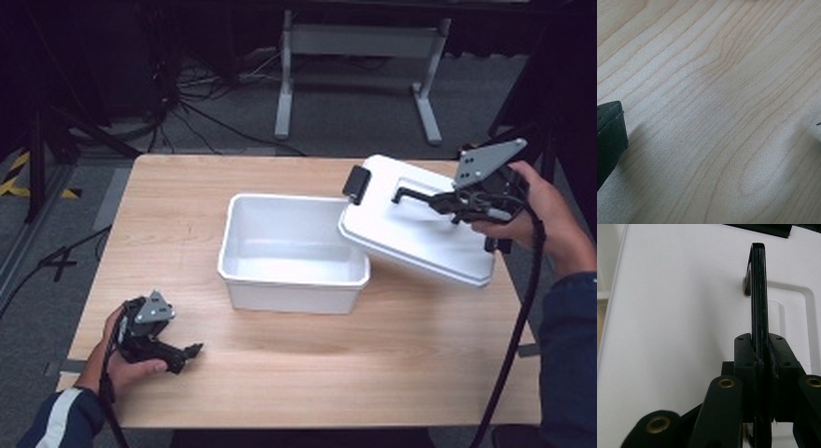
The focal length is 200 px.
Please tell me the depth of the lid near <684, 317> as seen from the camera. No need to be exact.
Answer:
7 in
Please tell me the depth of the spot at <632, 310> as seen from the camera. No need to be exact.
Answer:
6 in
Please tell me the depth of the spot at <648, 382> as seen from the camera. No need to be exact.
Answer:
6 in
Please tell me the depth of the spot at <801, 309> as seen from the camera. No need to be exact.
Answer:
8 in
